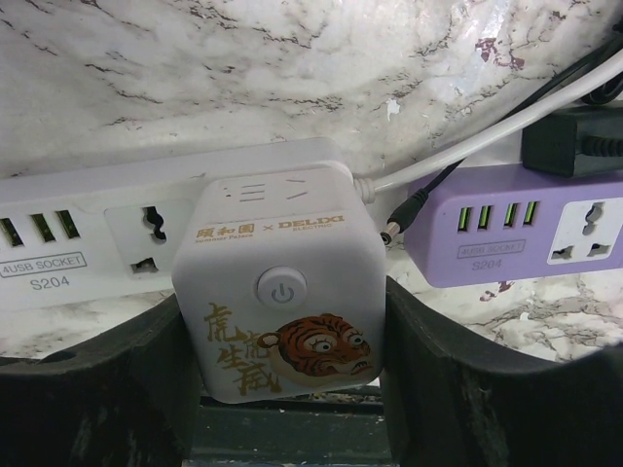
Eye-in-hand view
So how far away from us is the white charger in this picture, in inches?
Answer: 4.0 in.
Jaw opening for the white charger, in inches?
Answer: 2.3 in.
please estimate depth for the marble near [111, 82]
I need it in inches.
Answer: 5.9 in.
